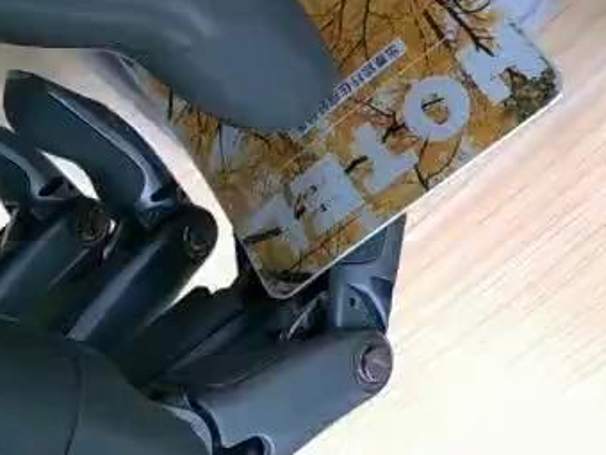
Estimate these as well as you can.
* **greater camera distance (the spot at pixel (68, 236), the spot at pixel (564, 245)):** the spot at pixel (564, 245)
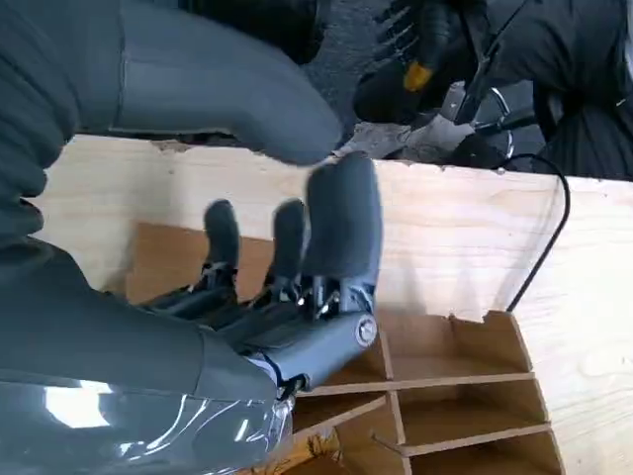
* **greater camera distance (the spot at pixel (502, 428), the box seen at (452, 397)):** the box seen at (452, 397)
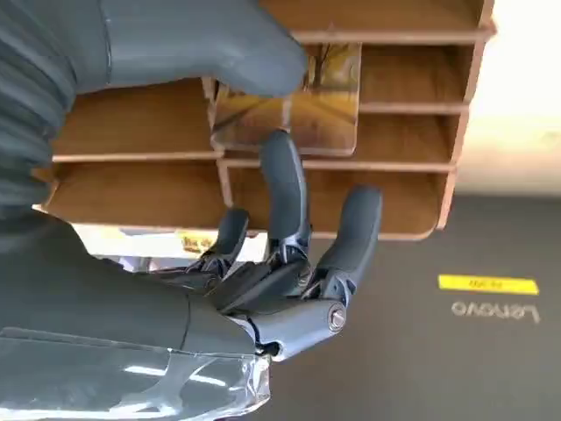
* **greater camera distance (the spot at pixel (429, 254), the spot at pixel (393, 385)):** the spot at pixel (429, 254)
